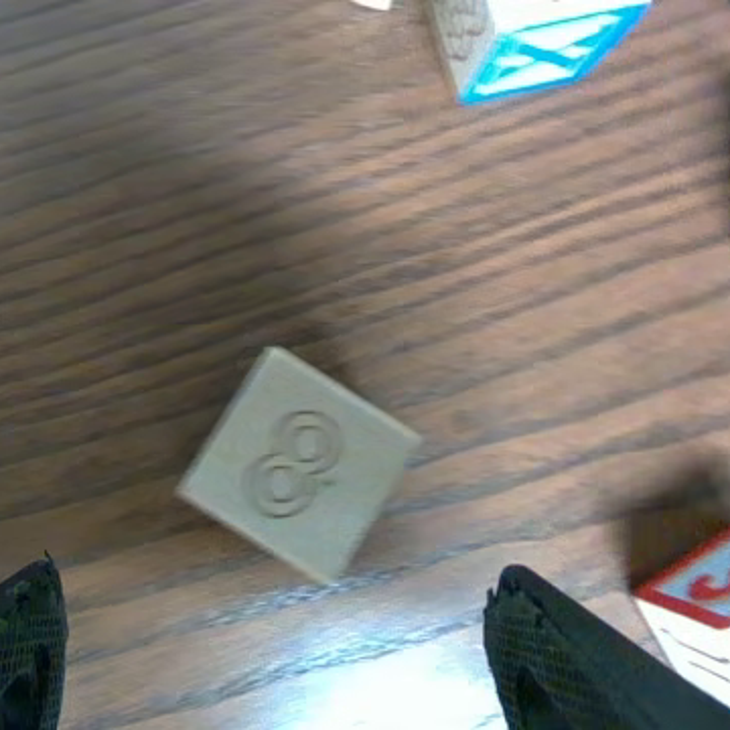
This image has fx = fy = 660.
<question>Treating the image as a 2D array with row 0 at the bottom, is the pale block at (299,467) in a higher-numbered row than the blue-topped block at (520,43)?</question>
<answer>no</answer>
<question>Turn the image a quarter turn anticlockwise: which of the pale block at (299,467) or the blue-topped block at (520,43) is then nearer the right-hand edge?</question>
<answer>the pale block</answer>
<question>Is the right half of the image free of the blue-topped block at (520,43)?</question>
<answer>no</answer>
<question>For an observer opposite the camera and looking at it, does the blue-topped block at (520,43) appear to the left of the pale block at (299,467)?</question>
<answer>yes</answer>
